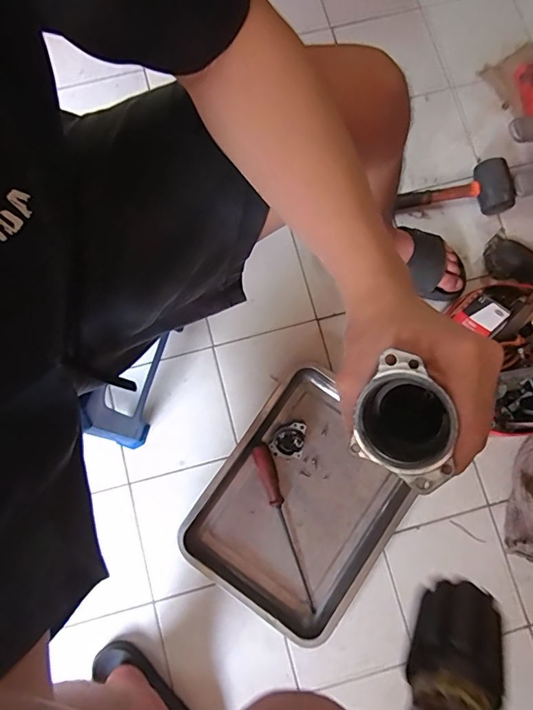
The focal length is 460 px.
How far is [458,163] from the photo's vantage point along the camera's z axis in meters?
0.900

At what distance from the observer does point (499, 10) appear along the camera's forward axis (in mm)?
966

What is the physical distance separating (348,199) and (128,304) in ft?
0.873

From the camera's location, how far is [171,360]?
84.0cm

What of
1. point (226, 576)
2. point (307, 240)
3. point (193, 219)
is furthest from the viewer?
point (226, 576)

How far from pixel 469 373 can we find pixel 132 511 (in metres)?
0.690

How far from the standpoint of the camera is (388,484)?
78.2 centimetres

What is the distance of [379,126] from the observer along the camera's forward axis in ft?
1.209

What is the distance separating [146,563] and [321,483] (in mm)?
323

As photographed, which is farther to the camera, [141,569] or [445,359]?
[141,569]

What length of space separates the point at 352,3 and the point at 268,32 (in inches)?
35.62

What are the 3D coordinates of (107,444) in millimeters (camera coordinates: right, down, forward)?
(-282, 159, 819)

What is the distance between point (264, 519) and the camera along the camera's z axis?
0.777 metres

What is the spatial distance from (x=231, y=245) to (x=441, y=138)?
68.4 centimetres

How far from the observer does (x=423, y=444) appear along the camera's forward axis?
270mm

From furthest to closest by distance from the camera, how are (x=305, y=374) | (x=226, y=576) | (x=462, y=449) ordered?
(x=305, y=374), (x=226, y=576), (x=462, y=449)

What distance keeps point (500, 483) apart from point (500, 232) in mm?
468

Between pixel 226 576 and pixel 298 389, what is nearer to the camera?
pixel 226 576

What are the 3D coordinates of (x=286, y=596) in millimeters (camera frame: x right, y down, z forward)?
(32, 394, 749)

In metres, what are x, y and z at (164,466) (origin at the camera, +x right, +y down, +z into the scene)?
(-0.177, 0.195, 0.801)

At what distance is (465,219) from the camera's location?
88.3 cm

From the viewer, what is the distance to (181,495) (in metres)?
0.784
